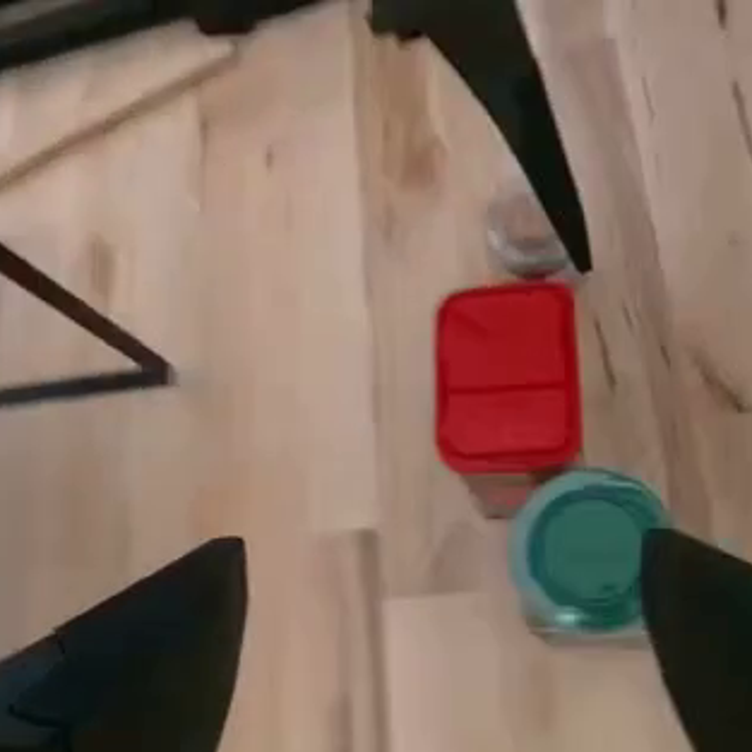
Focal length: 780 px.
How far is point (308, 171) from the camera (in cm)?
40.8
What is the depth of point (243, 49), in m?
0.448
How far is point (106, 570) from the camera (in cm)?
36.7
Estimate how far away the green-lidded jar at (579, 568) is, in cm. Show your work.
Actual span ≈ 4.6 cm
Edge pixels: (563, 637), (603, 472)
Span in the image = √((603 − 563)² + (637 − 472)²) = 170 px
Depth = focal length × actual span ÷ span in the image = 780 × 4.6 ÷ 170 = 21.1 cm
